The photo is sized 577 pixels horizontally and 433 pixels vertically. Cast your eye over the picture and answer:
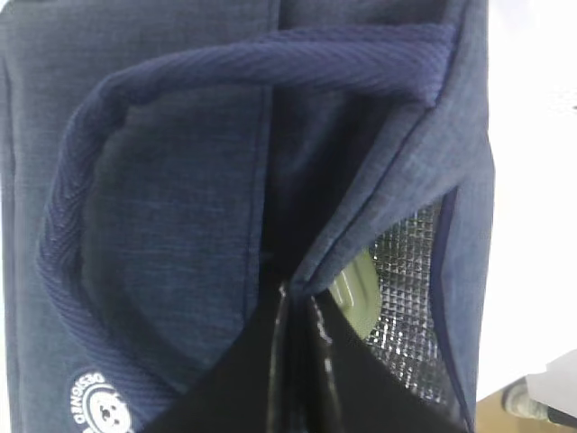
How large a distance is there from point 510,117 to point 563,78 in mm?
43

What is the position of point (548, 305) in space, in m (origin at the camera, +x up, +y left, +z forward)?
(-0.079, -0.197, 0.340)

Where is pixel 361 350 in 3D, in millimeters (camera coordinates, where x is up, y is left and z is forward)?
(-30, -15, 90)

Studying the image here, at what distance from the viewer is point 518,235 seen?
328 millimetres

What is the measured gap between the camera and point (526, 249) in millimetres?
331

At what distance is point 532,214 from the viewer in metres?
0.324

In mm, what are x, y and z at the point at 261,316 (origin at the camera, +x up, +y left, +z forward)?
(-26, 6, 101)

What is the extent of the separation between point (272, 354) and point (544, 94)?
298mm

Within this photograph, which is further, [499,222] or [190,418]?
[499,222]

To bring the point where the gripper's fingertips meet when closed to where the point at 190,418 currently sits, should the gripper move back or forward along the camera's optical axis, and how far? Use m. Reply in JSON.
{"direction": "back", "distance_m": 0.052}

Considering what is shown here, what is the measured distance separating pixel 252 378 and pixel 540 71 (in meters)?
0.307

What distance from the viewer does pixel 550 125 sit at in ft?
1.017

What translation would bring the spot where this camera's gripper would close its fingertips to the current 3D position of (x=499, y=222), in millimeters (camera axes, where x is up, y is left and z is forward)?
(17, -152, 206)

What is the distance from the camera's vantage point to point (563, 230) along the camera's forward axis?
12.85 inches

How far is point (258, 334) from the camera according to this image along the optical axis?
0.318ft

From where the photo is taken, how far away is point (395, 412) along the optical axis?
0.229 feet

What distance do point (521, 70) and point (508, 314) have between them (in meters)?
0.180

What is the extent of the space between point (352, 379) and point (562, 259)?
31.6 centimetres

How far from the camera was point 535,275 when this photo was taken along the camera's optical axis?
335mm

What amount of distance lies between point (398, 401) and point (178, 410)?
0.036 meters

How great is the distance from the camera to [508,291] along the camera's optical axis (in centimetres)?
33.9
